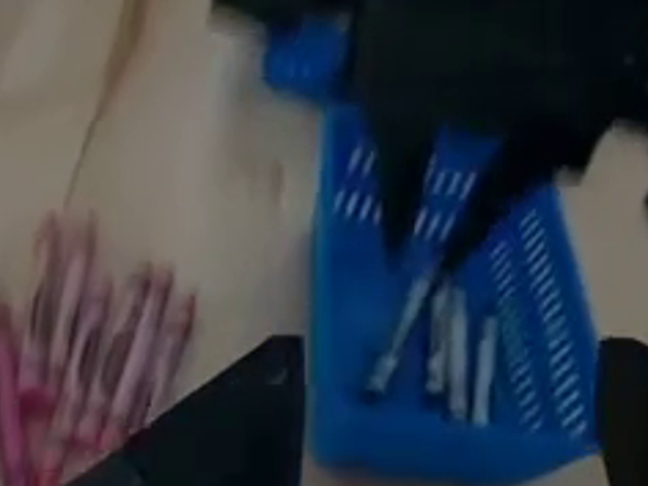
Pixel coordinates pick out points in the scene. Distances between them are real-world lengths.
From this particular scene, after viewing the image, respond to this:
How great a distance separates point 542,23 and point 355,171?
0.19 meters

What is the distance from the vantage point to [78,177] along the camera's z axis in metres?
0.40

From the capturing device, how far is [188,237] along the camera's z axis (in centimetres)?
39.4

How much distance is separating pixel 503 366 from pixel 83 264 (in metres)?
0.18

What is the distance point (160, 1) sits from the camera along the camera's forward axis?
0.50 meters

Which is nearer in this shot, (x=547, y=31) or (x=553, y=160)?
(x=547, y=31)

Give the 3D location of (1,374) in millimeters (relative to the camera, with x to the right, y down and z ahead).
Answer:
(-111, 46, 316)

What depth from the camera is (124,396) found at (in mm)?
326

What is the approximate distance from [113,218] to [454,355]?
158 millimetres

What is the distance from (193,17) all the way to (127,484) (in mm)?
457

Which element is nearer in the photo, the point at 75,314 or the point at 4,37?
the point at 75,314

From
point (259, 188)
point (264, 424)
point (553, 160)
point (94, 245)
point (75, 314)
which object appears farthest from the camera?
point (259, 188)

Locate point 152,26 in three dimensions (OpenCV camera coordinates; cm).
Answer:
(-9.2, -11.7, 48.4)

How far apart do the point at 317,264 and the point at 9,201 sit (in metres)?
0.13

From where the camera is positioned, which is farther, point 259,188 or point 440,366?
point 259,188

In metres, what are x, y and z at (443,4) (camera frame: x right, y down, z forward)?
(0.031, -0.062, 0.228)

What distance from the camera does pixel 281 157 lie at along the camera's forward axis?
0.45 m

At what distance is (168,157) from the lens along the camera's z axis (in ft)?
1.38

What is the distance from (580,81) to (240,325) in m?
0.19

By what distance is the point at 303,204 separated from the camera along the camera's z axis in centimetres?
43.1

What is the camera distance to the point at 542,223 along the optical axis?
403mm

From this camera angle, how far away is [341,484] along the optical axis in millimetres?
338

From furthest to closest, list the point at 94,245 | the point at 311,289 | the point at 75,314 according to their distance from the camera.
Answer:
1. the point at 311,289
2. the point at 94,245
3. the point at 75,314
